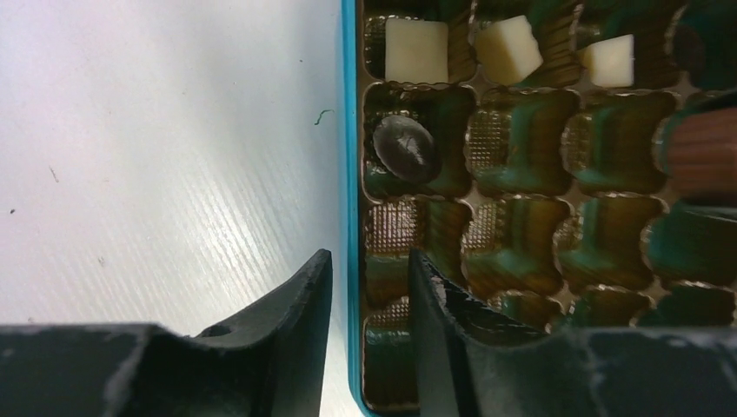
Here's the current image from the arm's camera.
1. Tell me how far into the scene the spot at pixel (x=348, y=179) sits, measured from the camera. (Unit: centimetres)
13.1
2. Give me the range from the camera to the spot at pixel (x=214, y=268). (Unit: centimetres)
18.3
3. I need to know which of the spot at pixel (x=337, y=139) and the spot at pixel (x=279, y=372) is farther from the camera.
spot at pixel (x=337, y=139)
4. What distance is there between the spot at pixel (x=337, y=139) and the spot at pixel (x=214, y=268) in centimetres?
8.7
